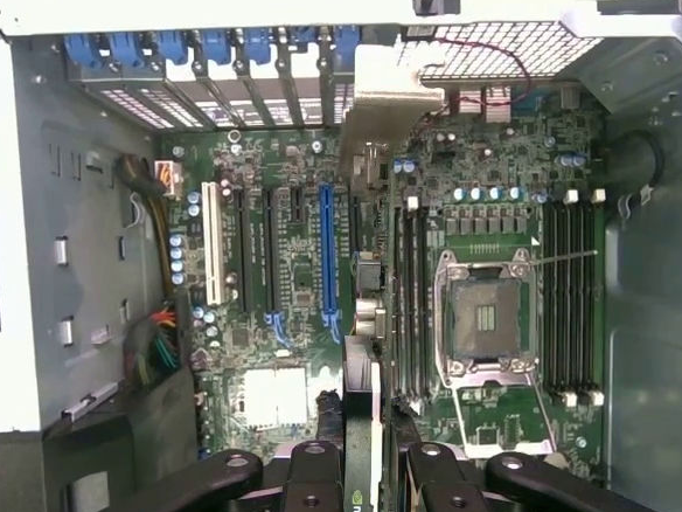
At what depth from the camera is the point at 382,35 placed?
22.8cm

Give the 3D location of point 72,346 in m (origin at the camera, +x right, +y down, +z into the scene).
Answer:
(-0.130, 0.044, 0.221)

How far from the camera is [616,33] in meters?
0.20

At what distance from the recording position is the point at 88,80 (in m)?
0.23

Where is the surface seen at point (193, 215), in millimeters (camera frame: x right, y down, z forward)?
(-106, -29, 332)

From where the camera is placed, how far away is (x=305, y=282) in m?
0.34

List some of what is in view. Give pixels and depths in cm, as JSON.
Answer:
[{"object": "motherboard", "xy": [286, 288], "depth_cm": 33.7}]

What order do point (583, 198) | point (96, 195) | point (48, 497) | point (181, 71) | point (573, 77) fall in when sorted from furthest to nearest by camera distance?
point (583, 198)
point (573, 77)
point (96, 195)
point (181, 71)
point (48, 497)

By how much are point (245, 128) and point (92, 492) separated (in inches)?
9.55

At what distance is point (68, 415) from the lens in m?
0.21

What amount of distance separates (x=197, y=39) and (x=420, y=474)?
21.1 centimetres

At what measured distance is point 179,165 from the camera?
1.083 ft

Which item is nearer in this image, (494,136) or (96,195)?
(96,195)

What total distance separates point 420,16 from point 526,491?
173 millimetres

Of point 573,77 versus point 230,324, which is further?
point 230,324

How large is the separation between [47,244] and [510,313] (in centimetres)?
29.5

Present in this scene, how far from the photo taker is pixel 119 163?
0.27 meters

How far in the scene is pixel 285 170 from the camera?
33.6cm
